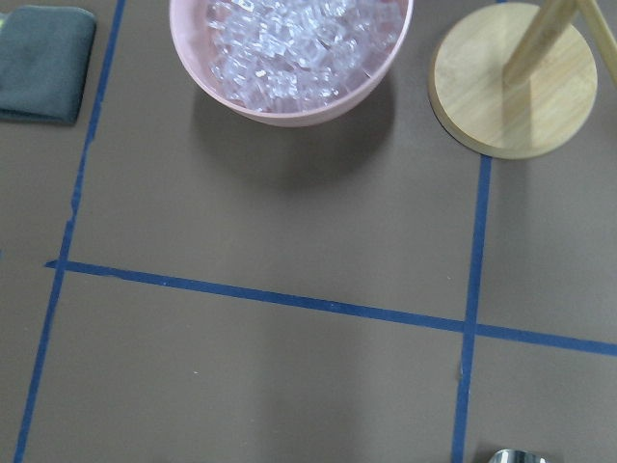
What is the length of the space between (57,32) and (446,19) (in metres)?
0.409

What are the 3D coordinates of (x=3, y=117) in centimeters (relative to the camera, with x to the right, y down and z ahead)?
(-33.3, -12.3, 48.3)

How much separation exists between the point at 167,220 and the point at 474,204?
0.297 meters

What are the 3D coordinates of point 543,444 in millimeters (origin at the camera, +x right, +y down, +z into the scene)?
(197, 181, 375)

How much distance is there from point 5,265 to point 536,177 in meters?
0.533

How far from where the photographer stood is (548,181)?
0.406 m

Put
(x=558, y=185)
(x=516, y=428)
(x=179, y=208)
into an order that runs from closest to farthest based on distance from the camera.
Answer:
(x=516, y=428) < (x=558, y=185) < (x=179, y=208)

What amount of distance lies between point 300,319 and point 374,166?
162 mm

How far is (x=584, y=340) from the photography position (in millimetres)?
383

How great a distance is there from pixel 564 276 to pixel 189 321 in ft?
1.133

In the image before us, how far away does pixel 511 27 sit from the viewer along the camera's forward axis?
16.37 inches

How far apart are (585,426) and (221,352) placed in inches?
12.72

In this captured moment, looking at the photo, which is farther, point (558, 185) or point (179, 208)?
point (179, 208)

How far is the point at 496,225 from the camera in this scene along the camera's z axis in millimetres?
406

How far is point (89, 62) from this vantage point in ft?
1.590

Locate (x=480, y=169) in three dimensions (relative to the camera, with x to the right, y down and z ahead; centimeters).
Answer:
(15.9, -5.7, 41.4)

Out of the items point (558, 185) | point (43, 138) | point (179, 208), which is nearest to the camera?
point (558, 185)

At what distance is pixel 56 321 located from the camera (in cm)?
44.6

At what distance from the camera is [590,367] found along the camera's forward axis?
379 mm

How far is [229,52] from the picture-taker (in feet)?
1.324

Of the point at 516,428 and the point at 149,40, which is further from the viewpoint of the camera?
the point at 149,40

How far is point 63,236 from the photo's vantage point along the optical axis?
0.458 meters

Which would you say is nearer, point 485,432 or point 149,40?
point 485,432
